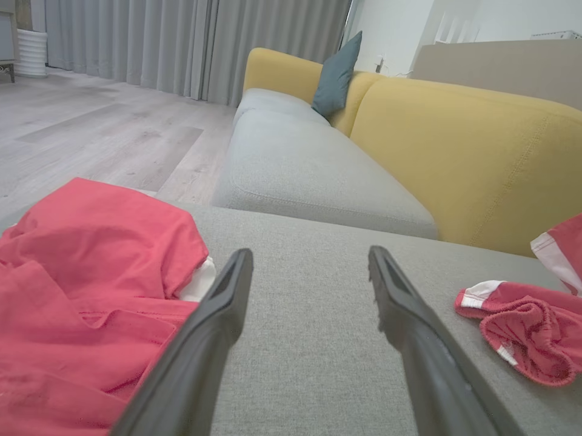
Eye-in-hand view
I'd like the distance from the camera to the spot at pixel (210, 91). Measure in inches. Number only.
136.3
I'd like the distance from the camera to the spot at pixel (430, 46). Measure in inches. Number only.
63.3
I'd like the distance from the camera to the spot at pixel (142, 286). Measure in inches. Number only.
9.1
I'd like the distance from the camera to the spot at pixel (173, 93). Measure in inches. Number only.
133.6
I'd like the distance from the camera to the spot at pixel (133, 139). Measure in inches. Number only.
69.8
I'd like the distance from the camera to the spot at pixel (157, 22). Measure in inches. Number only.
122.5
